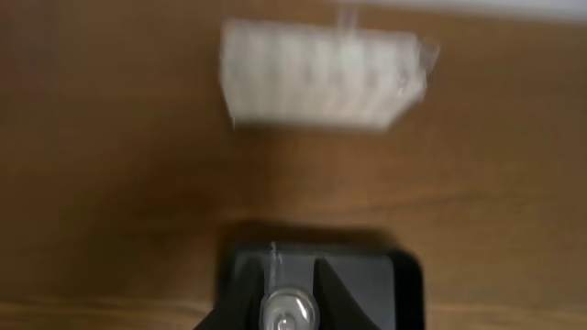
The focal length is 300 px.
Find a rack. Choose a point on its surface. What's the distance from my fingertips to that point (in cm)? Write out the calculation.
Where the fingertips would meet: pixel (288, 275), depth ≈ 9.7 cm
Rack: pixel (320, 78), depth ≈ 25.5 cm
Ahead = object depth - fingertip depth = 25.5 - 9.7 = 15.8 cm
Right of the fingertips ≈ 2.8 cm
Down from the fingertips ≈ -11.1 cm
Total distance = √(ahead² + right² + down²) = √(15.8² + 2.8² + (-11.1)²) = 19.5 cm
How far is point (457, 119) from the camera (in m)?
0.355
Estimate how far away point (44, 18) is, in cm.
34.1
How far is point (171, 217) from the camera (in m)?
0.295
